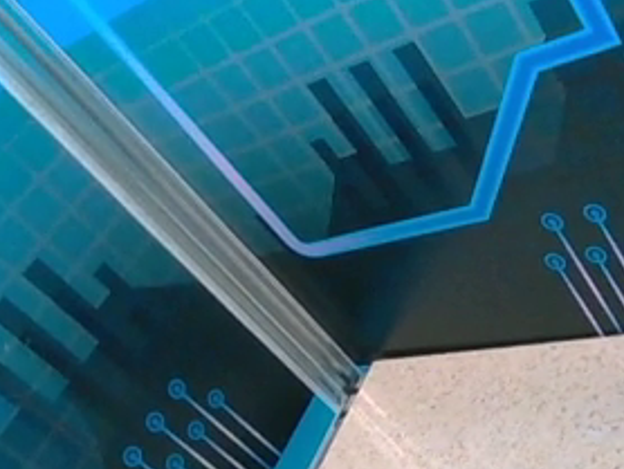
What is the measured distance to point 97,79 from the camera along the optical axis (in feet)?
2.60

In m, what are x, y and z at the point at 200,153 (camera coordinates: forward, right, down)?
(0.798, -0.093, -0.069)

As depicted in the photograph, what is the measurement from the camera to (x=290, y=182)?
76.7 centimetres

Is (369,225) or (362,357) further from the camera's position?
(362,357)

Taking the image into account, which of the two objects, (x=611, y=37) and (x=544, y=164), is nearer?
(x=611, y=37)

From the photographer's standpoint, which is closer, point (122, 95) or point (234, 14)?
point (234, 14)

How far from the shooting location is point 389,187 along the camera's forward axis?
710 mm

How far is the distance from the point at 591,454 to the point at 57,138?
51.6 centimetres

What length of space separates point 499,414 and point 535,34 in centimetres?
32.4

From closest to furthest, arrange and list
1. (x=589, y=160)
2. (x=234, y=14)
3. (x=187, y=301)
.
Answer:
(x=589, y=160)
(x=234, y=14)
(x=187, y=301)

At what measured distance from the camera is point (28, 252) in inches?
30.12

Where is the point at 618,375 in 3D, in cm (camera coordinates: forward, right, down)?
(65.9, 24.0, 11.0)

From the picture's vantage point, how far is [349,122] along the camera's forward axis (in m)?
0.68

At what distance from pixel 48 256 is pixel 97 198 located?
0.07m

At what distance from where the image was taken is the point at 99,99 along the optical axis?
80.1cm

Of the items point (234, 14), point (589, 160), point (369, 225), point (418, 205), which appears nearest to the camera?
point (589, 160)

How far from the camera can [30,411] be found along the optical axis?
2.430 feet

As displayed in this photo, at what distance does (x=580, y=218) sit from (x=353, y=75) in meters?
0.20

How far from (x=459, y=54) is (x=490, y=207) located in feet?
0.44

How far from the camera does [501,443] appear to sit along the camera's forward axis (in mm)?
690

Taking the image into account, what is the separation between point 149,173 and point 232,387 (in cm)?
21.7

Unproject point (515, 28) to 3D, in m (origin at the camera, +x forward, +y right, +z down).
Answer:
(0.550, 0.128, -0.130)

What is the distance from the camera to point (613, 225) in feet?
2.03
